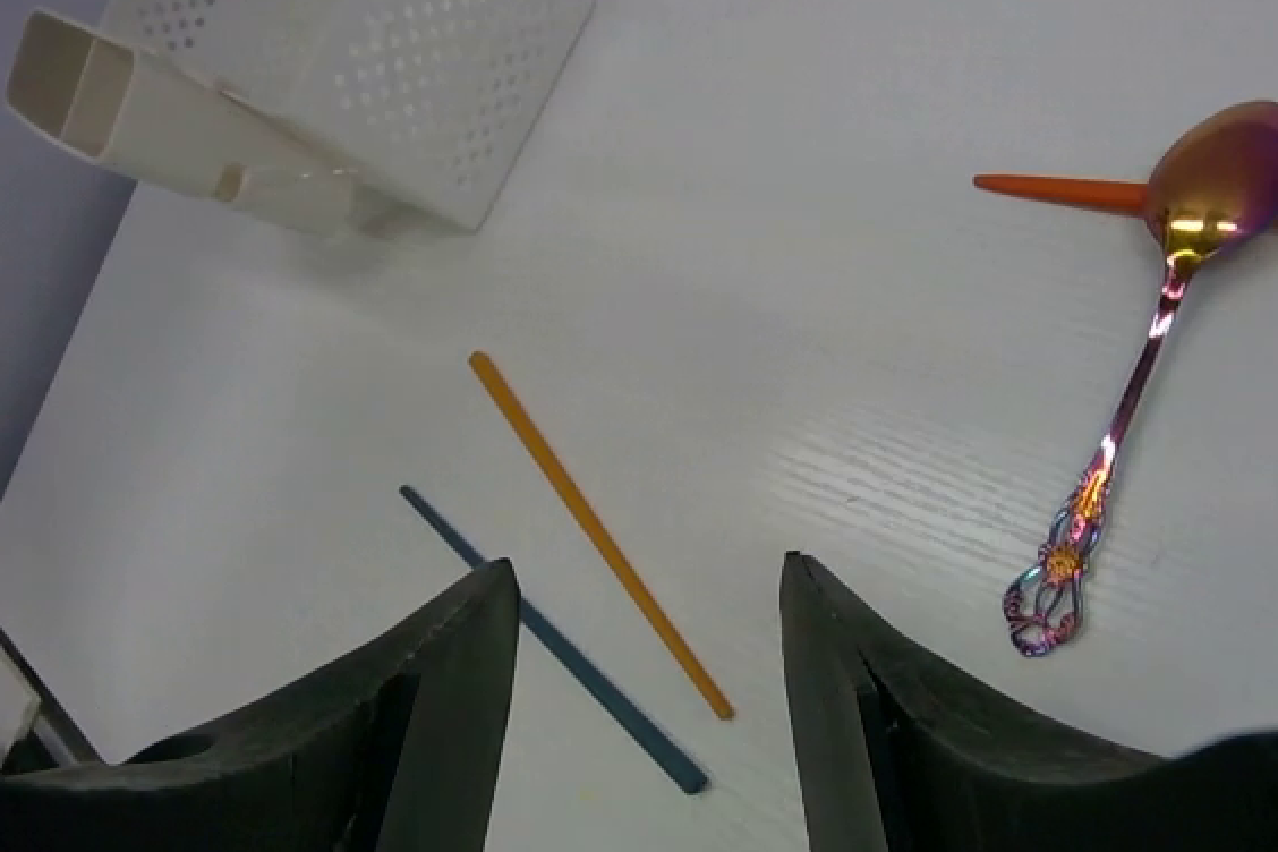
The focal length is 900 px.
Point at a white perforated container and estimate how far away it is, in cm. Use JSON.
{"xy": [325, 60], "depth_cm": 32.7}
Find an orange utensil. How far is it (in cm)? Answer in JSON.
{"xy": [1061, 189], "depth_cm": 26.4}
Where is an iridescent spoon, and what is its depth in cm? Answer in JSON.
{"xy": [1152, 329], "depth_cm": 23.6}
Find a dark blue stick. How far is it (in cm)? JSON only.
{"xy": [551, 642], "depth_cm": 32.1}
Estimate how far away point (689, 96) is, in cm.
35.2
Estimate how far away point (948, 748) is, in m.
0.070
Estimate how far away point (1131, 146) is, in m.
0.257
